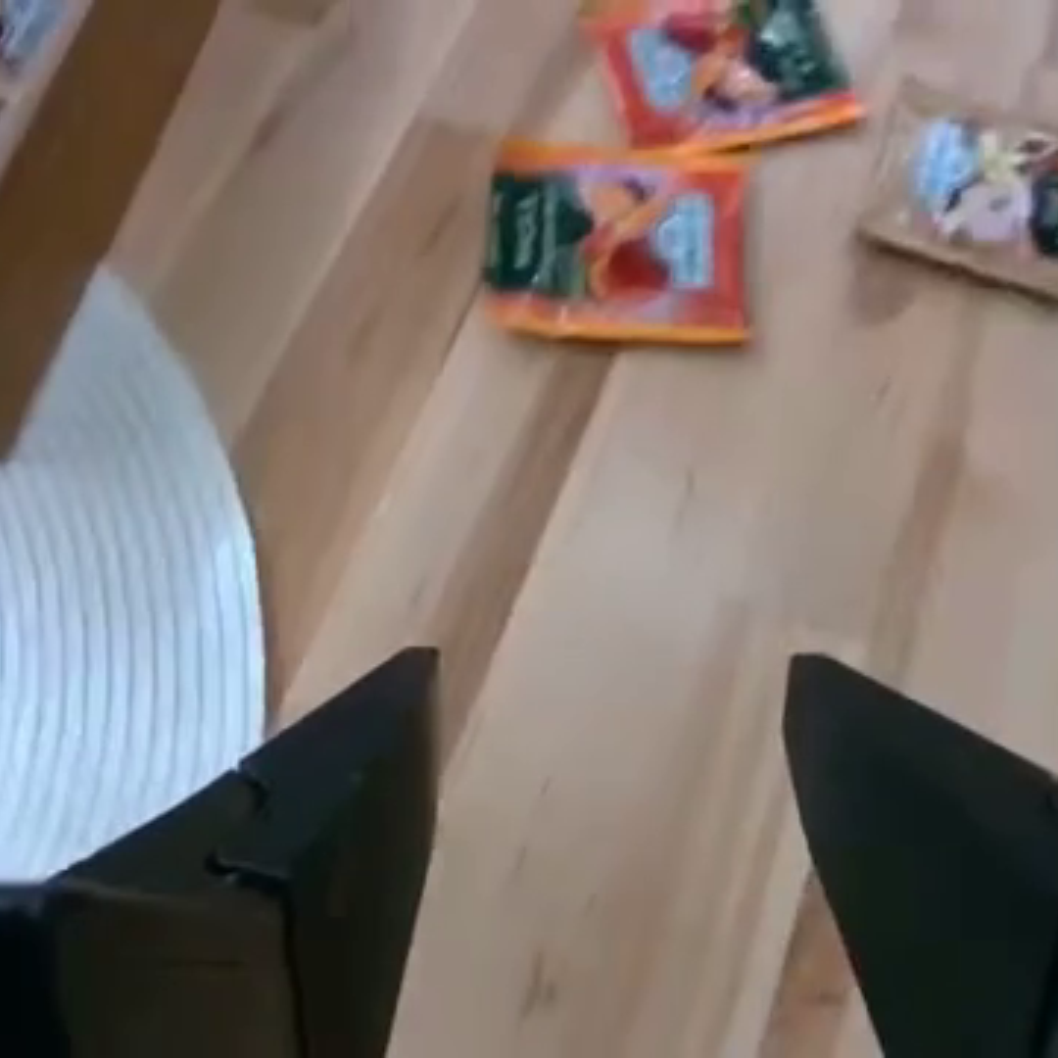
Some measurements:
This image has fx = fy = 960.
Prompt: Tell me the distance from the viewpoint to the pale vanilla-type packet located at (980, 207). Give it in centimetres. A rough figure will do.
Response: 28cm.

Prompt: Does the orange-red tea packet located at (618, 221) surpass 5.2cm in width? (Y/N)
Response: Y.

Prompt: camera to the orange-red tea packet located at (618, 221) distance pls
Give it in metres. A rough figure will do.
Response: 0.28m.

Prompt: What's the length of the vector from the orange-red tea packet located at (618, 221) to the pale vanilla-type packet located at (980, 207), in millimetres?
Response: 107mm.

